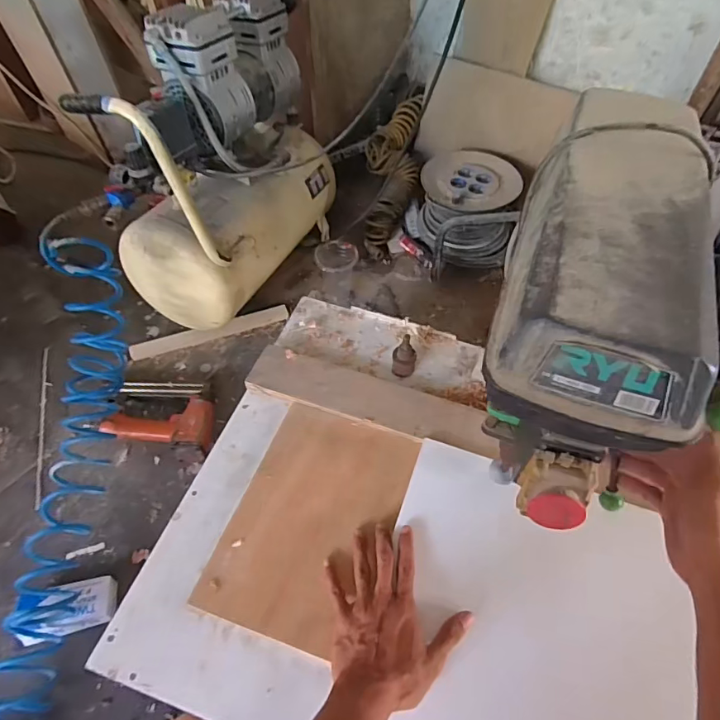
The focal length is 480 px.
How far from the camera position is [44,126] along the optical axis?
1.38m

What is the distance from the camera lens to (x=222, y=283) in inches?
33.94

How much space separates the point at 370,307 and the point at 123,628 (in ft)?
2.48

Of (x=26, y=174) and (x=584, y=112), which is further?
(x=26, y=174)

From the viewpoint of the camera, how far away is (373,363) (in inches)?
29.06

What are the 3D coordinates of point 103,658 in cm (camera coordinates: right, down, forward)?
(-26.7, 31.4, 51.5)

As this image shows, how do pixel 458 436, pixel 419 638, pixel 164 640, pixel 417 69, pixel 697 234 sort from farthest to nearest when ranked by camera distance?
pixel 417 69 → pixel 458 436 → pixel 164 640 → pixel 419 638 → pixel 697 234

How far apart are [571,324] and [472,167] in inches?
35.93

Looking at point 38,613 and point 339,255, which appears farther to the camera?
point 339,255

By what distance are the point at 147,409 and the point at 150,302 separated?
203mm

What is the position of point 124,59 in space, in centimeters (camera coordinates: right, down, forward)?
(-62.0, -79.5, 135.4)

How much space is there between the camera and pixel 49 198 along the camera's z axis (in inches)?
52.98

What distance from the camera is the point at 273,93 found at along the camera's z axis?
3.065 ft

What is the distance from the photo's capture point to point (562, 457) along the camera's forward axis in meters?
0.34

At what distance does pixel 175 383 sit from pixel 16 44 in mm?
948

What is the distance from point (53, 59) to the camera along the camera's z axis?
1162mm

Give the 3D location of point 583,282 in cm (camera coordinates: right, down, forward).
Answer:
(14.9, -5.1, 31.6)

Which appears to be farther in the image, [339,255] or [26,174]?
[26,174]

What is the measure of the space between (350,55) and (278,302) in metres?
0.62

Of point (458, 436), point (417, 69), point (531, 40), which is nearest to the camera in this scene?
point (458, 436)

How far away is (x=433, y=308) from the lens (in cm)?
107.6

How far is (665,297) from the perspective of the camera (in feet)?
1.01

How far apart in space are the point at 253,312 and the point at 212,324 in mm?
152
